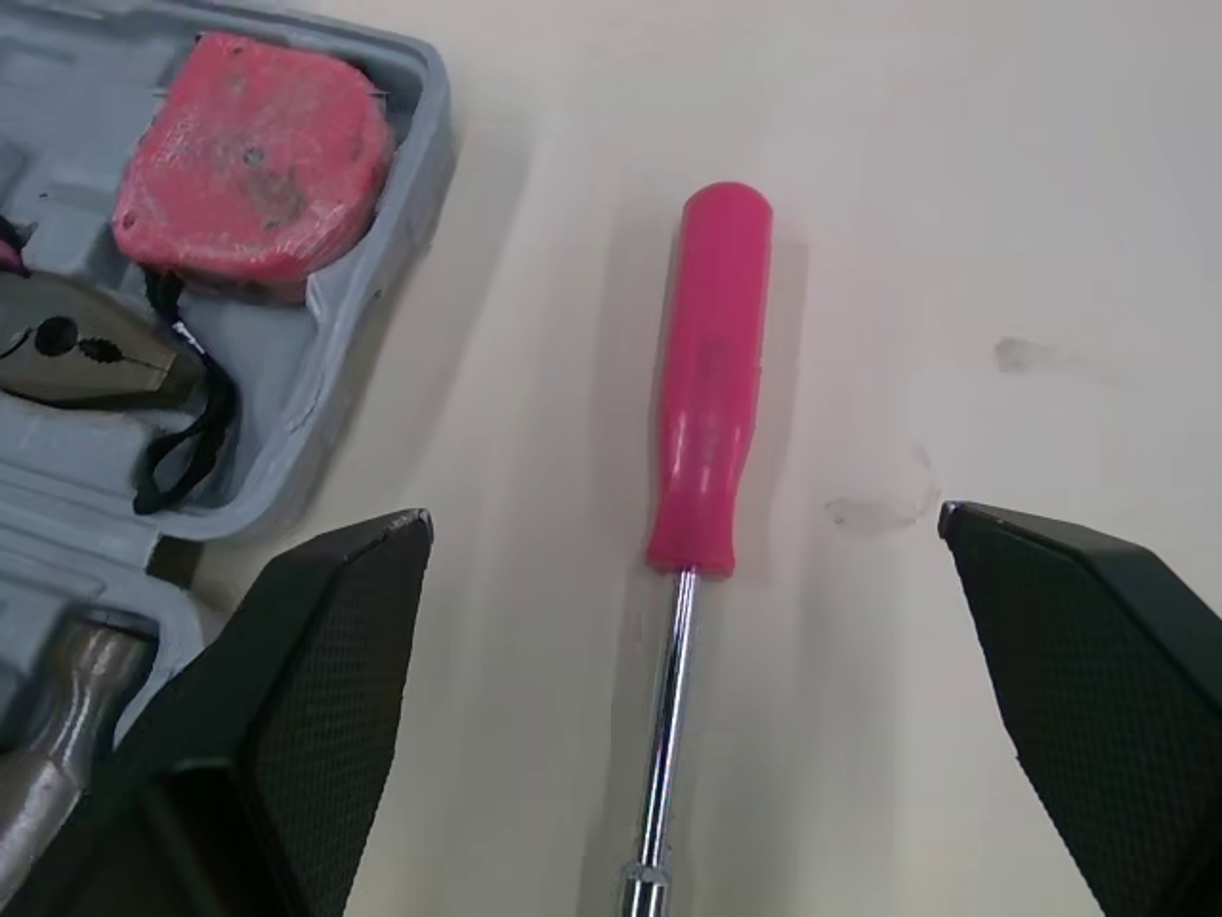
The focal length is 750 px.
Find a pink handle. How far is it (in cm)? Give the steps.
Location: (711, 377)
Edge pixels: (690, 566), (732, 184)
Apparent size = √((732 − 690)² + (566 − 184)²) = 384 px
Physical size ≈ 8.0 cm
Distance = focal length × physical size ÷ apparent size = 750 × 8.0 ÷ 384 = 15.6 cm
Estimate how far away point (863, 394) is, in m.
0.160
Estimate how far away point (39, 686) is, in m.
0.139
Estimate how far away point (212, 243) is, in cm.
15.8
